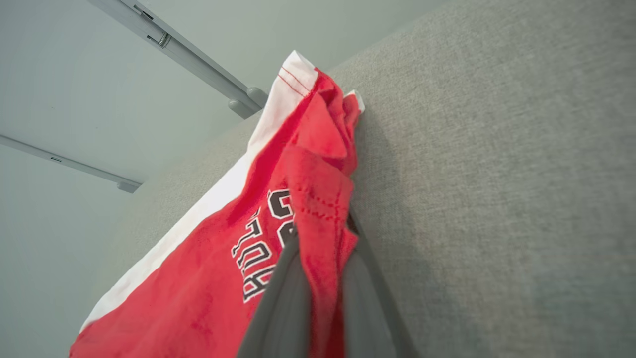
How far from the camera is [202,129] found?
27.88 inches

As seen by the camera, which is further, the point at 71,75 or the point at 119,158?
the point at 119,158

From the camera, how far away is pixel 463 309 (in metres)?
0.08

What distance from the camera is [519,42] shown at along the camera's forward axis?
110 mm

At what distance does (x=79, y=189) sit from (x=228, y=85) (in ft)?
2.76

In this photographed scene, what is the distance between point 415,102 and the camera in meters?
0.13

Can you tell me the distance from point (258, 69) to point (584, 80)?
0.53 metres

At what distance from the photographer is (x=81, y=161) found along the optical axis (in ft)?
2.94

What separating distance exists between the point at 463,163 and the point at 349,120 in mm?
60

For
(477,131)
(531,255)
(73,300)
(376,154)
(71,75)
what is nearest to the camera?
(531,255)

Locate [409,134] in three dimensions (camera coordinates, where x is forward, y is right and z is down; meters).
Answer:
(0.126, 0.047, -0.023)

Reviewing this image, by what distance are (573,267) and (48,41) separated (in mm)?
771

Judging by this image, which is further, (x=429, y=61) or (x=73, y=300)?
(x=73, y=300)

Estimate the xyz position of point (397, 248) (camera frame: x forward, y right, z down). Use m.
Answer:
(0.105, 0.034, 0.030)

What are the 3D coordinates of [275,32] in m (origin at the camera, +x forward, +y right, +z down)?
(0.454, -0.079, -0.273)

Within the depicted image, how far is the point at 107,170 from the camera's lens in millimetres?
969

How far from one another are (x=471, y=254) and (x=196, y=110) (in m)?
0.69

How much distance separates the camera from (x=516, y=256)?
0.261 ft

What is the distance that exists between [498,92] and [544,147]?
33 millimetres

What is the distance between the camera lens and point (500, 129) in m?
0.10

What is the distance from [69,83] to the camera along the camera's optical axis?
546 millimetres

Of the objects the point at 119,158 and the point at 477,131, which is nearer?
the point at 477,131

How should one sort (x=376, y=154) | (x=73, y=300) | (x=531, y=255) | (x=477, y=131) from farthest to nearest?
(x=73, y=300) → (x=376, y=154) → (x=477, y=131) → (x=531, y=255)
